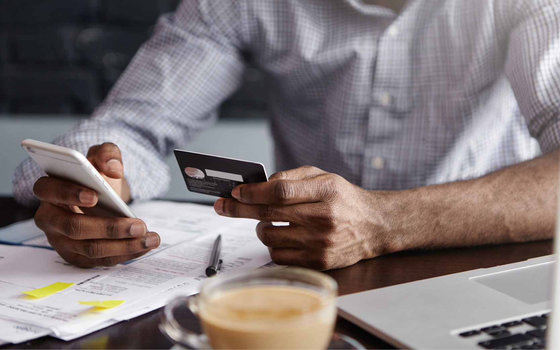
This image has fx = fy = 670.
> The black credit card or the glass coffee mug, farther from camera?
The black credit card
> Guess how far the yellow sticky note seen at (x=48, y=289) is from the lens. Use centimeters.
Around 57.7 centimetres
> What does the ballpoint pen measure across in centimeters?
Around 1.1 centimetres
> From end to end, how long is the glass coffee mug in centimeters?
Around 11.0 centimetres
> Give me the longest visible dimension of the yellow sticky note seen at (x=48, y=289). Use centimeters.
Around 4.5 centimetres
> What's the distance between the white smartphone seen at (x=77, y=175) and the yellow sticky note seen at (x=48, y=289) in centimeters?
Around 10.7 centimetres
